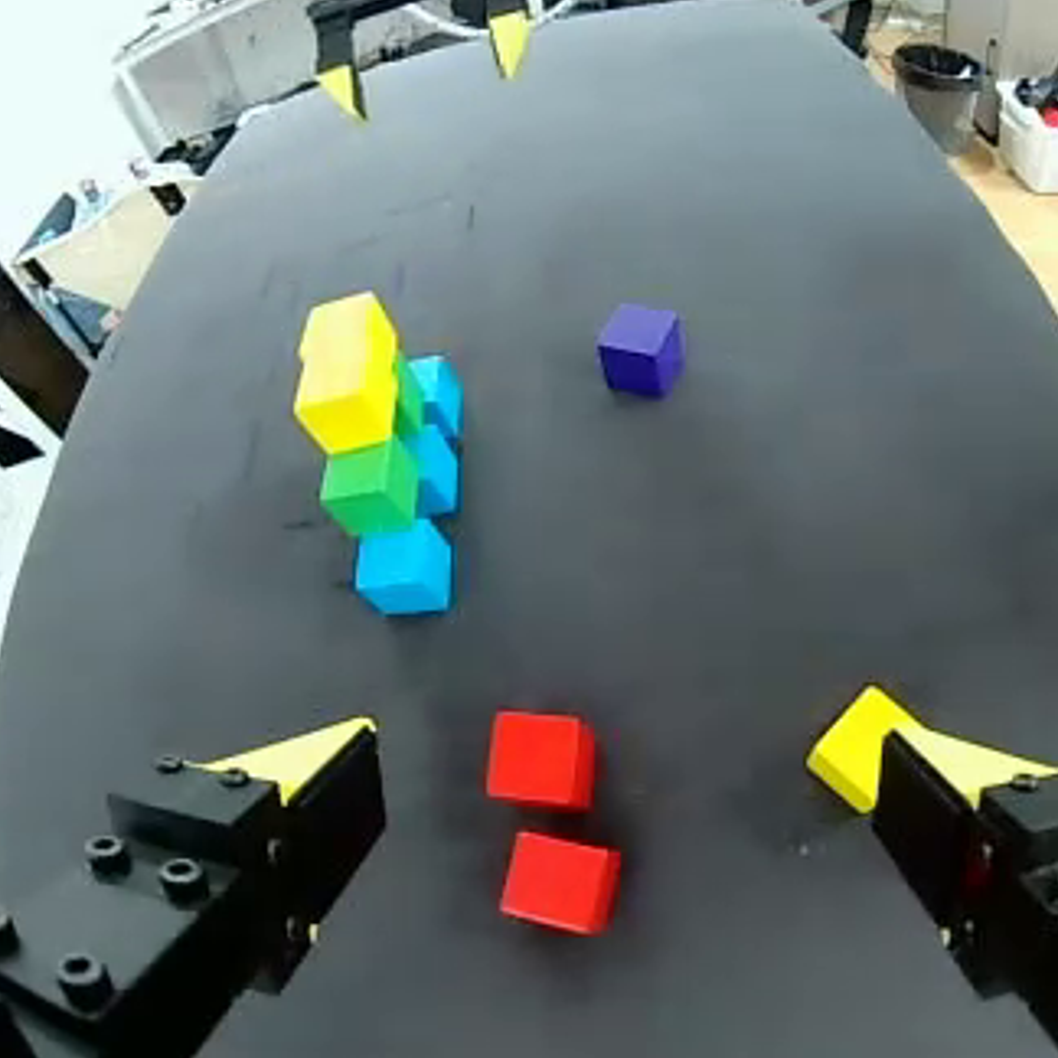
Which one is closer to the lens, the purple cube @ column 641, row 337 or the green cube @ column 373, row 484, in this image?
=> green cube
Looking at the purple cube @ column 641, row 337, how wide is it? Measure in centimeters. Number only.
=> 3.8
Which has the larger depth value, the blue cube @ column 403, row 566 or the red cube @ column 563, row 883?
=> blue cube
